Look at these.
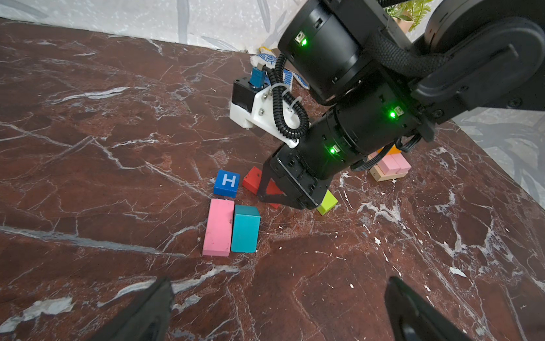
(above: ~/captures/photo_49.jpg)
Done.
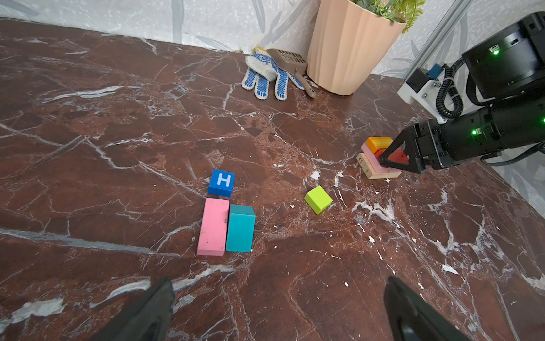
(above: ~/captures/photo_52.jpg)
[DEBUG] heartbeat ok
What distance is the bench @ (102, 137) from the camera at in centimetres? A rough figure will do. Around 30 cm
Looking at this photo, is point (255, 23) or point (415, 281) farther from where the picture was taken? Point (255, 23)
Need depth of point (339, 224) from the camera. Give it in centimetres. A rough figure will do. Around 33 cm
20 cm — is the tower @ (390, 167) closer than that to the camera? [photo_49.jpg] No
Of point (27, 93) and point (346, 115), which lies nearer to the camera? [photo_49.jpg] Point (346, 115)
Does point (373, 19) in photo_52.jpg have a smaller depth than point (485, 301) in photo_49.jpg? No
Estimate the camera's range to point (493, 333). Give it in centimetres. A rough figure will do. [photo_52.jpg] Around 29 cm
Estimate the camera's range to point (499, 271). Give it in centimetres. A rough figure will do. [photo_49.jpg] Around 35 cm
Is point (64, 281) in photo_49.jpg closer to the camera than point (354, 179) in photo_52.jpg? Yes
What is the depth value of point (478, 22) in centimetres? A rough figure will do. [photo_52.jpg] Around 63 cm
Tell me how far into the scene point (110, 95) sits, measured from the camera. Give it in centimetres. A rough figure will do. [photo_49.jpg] Around 35 cm
